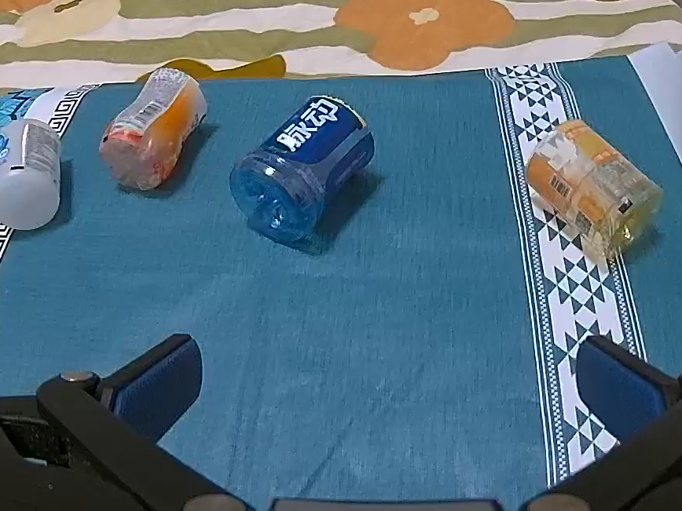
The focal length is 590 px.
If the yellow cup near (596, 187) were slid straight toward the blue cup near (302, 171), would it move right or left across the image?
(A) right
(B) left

(B) left

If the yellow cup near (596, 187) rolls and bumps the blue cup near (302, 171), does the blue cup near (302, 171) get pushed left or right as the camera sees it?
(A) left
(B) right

(A) left

